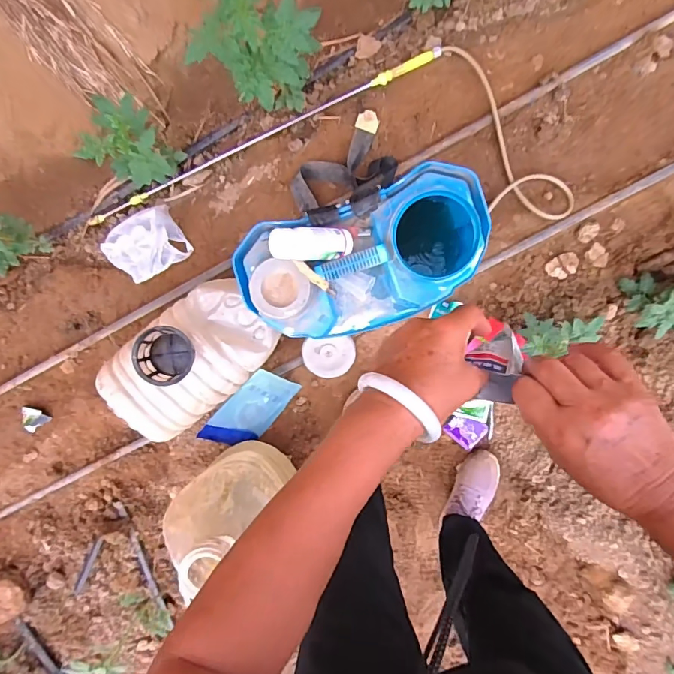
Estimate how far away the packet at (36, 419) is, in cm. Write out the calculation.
Edges: (21, 419), (51, 419)
Actual size: about 8.1 cm
Size in pixels = 51 - 21 = 30 px
Focal length: about 450 px
Depth = focal length * actual size / size in pixels = 450 * 8.1 / 30 = 121.5 cm
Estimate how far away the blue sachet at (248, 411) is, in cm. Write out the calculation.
Edges: (196, 435), (300, 385)
Actual size: about 28.7 cm
Size in pixels = sqrt((300 - 196)^2 + (435 - 385)^2) = 115 px
Depth = focal length * actual size / size in pixels = 450 * 28.7 / 115 = 112.3 cm
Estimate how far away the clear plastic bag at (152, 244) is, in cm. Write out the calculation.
Edges: (113, 265), (177, 224)
Actual size: about 19.1 cm
Size in pixels = sqrt((177 - 113)^2 + (265 - 224)^2) = 76 px
Depth = focal length * actual size / size in pixels = 450 * 19.1 / 76 = 113.1 cm
